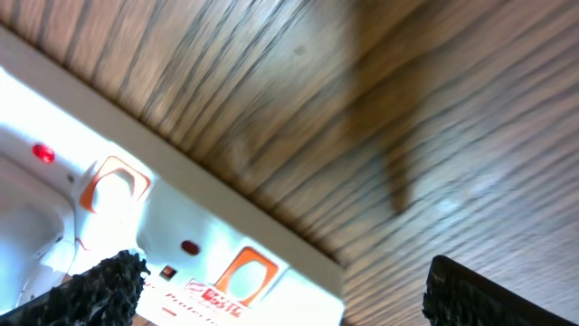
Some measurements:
real distance point (442, 115) to point (78, 265)	0.137 m.
point (57, 242) z distance from camera	0.089 m.
closer to viewer point (442, 115) vs point (346, 286)	Point (442, 115).
true distance point (60, 311) to point (57, 242)	0.035 m.
point (455, 18) z-depth	0.078 m.
point (455, 18) distance from point (346, 286)	0.110 m.
